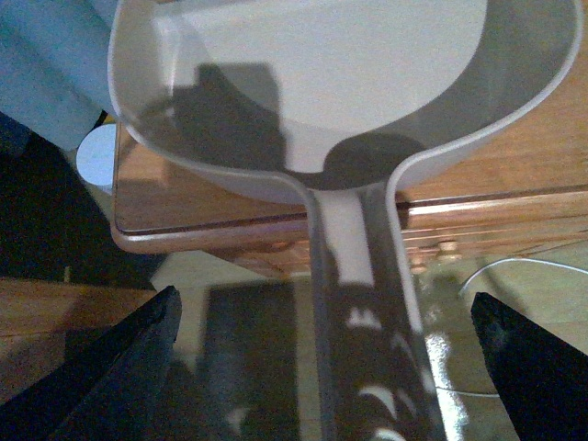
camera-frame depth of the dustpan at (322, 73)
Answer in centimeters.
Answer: 21.9 centimeters
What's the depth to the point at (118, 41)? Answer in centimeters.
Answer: 19.3 centimeters
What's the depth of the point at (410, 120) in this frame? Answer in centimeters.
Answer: 20.5 centimeters
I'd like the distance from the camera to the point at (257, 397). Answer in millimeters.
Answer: 651 millimeters
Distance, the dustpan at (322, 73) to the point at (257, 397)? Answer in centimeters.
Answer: 59.2 centimeters
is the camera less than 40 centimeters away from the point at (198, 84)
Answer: Yes
